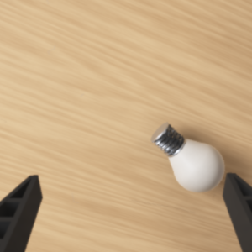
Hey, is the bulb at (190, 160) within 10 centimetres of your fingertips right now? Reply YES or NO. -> YES
